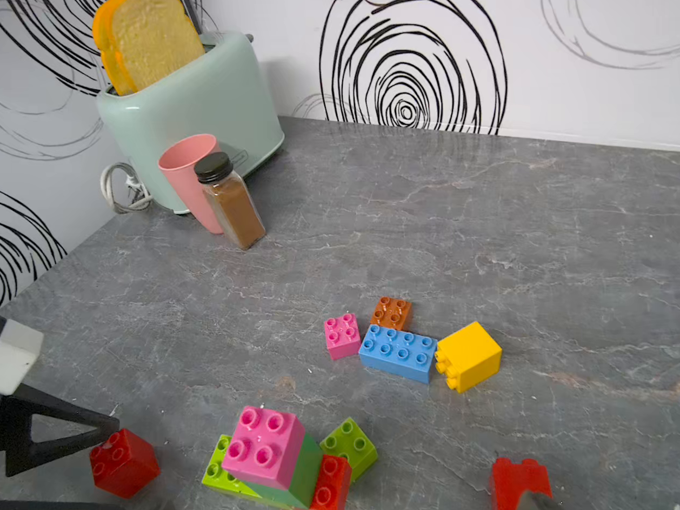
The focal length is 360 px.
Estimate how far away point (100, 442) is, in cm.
30.6
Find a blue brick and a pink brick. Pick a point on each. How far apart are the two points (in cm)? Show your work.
Blue brick: pixel (395, 351), depth: about 31.5 cm
Pink brick: pixel (265, 445), depth: about 18.0 cm
Gap in the image plane: about 8.7 cm
Depth gap = 31.5 - 18.0 = 13.5 cm
Distance = sqrt(gap in the image plane^2 + depth gap^2) = sqrt(8.7^2 + 13.5^2) = 16.1 cm
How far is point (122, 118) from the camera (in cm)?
45.0
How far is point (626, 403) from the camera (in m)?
0.267
